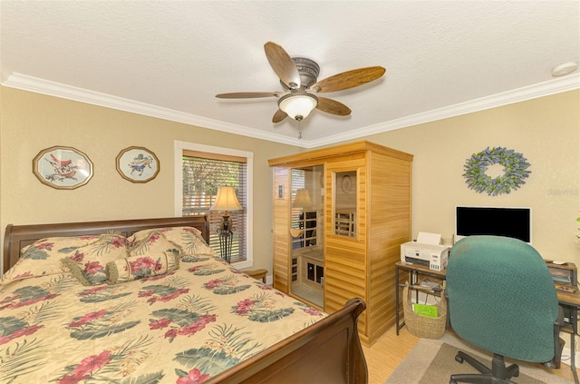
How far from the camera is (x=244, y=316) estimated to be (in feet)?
4.33

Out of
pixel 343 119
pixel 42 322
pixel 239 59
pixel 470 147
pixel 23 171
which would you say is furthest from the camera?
pixel 343 119

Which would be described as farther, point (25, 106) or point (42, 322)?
point (25, 106)

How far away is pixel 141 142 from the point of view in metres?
2.74

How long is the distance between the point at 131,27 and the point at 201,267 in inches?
76.0

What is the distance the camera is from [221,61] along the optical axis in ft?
5.98

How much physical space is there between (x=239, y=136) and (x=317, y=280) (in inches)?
93.2

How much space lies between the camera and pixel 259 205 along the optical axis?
3713mm

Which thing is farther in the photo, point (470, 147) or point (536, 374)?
point (470, 147)

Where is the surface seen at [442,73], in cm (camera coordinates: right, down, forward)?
(132, -102, 201)

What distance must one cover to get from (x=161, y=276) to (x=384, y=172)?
2453 mm

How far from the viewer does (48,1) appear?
1.28m

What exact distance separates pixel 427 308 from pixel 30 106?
173 inches

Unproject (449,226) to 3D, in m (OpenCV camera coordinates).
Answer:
(1.90, 0.41, 2.76)

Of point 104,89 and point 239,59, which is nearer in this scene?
point 239,59

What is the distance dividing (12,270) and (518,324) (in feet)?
12.0

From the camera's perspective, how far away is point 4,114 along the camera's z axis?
2061 millimetres

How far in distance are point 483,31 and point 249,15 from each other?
1.49 m

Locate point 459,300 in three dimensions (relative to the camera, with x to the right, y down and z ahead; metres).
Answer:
(1.23, 0.79, 1.67)

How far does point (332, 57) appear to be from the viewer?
69.1 inches

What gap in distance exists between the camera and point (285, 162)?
3.36 metres

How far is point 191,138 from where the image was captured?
3.10m

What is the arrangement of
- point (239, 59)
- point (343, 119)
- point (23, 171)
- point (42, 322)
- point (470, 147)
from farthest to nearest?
point (343, 119), point (470, 147), point (23, 171), point (239, 59), point (42, 322)
